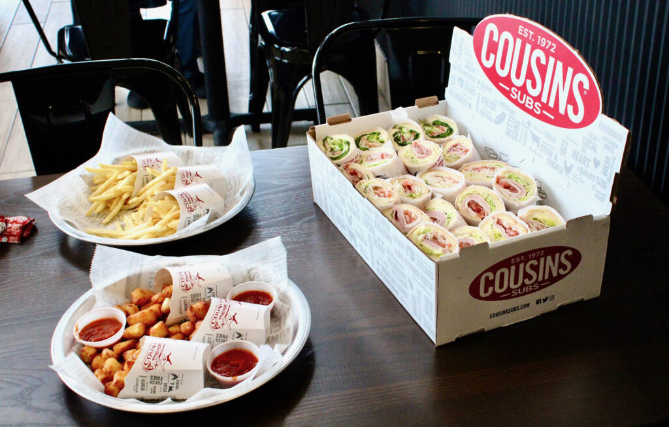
The physical width of the dipping sauce cup @ (233, 362) comes out to 0.06 m.
The camera sees the white plate @ (137, 405) at a depth of 1.10 m.
Measured from the camera, the dipping sauce cup @ (233, 362) is 1.16 m away.
The depth at the second white plate @ (167, 238) is 1.39 m.
A ruler laid along the second white plate @ (167, 238) would read about 0.27 m.
The object referred to as the white plate @ (137, 405) is roughly 0.30 m long.
The distance of the white plate @ (137, 405) from the second white plate @ (167, 238) is about 0.34 m.
